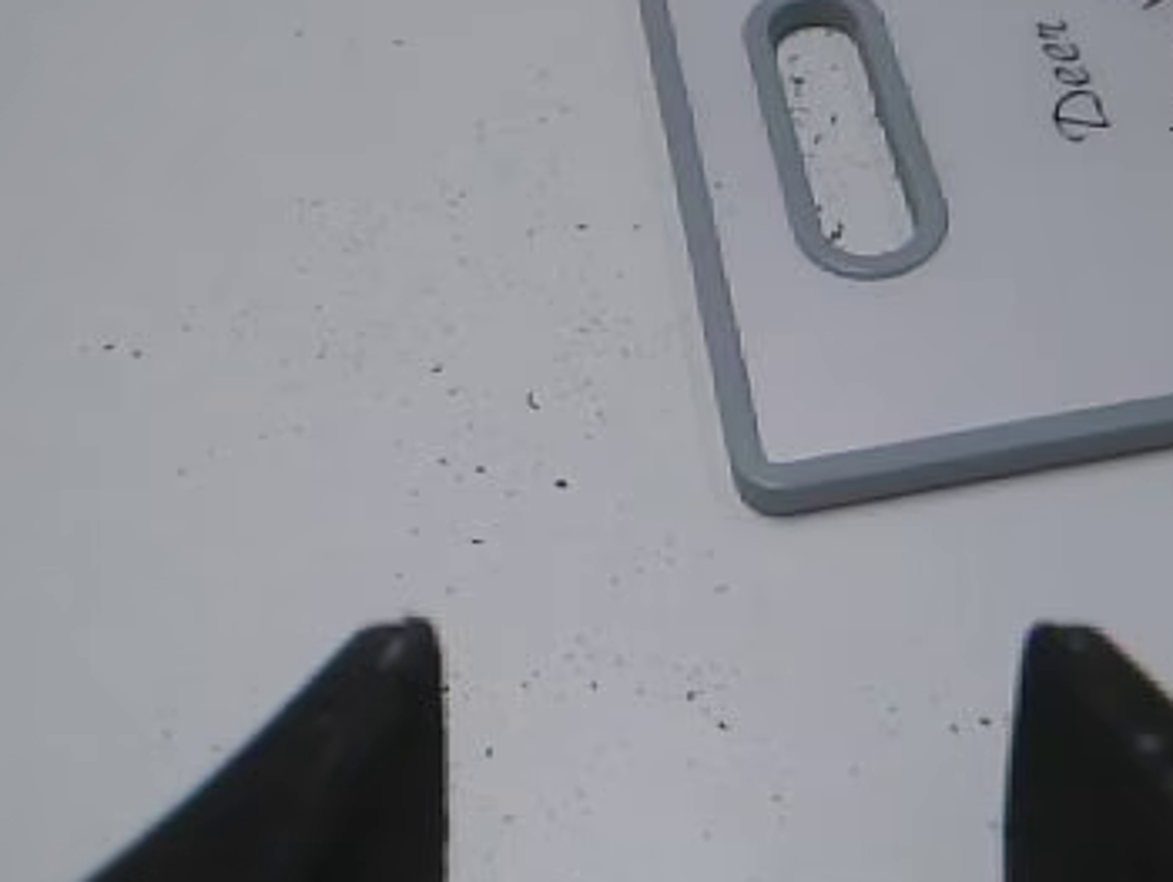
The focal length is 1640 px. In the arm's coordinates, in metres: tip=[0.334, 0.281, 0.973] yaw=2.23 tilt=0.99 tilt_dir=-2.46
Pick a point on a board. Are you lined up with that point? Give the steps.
Board: pixel (772, 447)
Spot straight below the gripper: below the image
Offset right in the image ≈ 0.007 m
Offset up in the image ≈ 0.151 m
Image right, in the arm's axes = (cos(yaw), sin(yaw)) = (cos(2.23), sin(2.23)) = (-0.612, 0.790)
Image up, in the arm's axes = (-sin(yaw), cos(yaw)) = (-0.790, -0.612)
Move = offset right × image right + offset up × image up = 0.007 × (-0.612, 0.790) + 0.151 × (-0.790, -0.612) = (-0.124, -0.087) m
Goal = tip + move = (0.334, 0.281) + (-0.124, -0.087) = (0.210, 0.194) m
Length of the move = √((-0.124)² + (-0.087)²) = 0.151 m
Lined up (within 0.02 m)? 0.151 ≥ 0.02, so no
